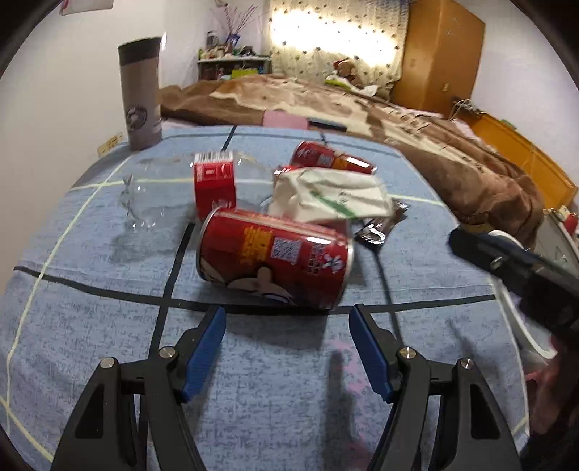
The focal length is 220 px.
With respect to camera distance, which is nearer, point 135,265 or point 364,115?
point 135,265

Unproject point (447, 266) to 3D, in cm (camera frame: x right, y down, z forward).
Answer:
(16.3, 1.6, 18.3)

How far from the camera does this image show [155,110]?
265 mm

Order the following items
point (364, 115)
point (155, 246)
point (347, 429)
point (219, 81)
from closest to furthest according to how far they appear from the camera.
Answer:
point (347, 429), point (155, 246), point (219, 81), point (364, 115)

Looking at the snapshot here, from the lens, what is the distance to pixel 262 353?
12.0 cm

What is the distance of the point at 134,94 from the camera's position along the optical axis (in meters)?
0.219

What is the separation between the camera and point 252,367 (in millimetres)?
113

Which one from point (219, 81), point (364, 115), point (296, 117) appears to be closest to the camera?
point (296, 117)

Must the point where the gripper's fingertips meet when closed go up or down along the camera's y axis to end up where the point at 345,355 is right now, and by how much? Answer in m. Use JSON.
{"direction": "down", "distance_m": 0.030}

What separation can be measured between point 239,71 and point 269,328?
2.389m

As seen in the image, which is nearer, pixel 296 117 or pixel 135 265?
pixel 135 265

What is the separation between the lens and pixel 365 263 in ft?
0.574

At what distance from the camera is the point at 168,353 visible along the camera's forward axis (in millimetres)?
70

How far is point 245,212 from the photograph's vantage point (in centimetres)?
12.8

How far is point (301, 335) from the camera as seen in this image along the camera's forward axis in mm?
130

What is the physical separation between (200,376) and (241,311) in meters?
0.065

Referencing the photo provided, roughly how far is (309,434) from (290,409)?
19 millimetres

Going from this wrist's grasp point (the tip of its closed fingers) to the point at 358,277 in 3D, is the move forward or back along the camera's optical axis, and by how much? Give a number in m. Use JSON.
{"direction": "forward", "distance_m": 0.034}

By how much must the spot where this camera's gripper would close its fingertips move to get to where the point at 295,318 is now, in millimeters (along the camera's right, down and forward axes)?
(6, 8, 7)

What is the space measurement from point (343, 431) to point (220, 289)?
0.120 m

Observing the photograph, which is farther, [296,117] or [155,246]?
[296,117]

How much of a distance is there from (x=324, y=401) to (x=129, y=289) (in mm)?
150

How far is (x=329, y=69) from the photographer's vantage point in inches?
72.02

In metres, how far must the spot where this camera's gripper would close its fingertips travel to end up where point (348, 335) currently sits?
0.045

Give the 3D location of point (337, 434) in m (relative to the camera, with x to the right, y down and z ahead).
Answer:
(0.028, 0.101, 0.089)

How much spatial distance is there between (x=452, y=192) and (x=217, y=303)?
2.338 feet

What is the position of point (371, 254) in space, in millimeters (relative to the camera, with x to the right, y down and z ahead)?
(72, 4, 182)
